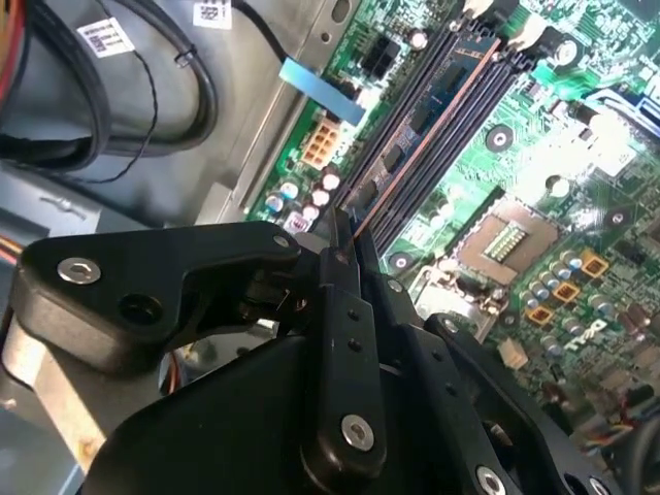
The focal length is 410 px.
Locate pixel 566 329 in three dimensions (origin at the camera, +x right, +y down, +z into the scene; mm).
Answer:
(135, 47, 230)

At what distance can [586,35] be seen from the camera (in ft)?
0.515

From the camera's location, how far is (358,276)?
12.2cm

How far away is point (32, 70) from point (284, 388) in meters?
0.194

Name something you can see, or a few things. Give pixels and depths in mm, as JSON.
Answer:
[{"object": "ram", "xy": [433, 114], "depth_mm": 164}]

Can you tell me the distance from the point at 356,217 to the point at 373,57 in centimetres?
6.0

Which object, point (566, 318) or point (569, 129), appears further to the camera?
point (566, 318)

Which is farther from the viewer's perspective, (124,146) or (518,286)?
(518,286)

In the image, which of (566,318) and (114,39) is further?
(566,318)

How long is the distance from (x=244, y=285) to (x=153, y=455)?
5.3 centimetres

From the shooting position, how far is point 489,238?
0.662ft

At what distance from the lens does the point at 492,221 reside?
0.646 feet

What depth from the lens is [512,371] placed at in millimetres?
250

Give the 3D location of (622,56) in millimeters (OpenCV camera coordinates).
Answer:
(116, -76, 160)

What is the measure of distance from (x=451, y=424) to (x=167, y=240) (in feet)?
0.219

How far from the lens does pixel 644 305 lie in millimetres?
223

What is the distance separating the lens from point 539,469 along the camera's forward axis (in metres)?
0.079

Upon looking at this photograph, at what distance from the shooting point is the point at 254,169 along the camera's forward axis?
0.654ft
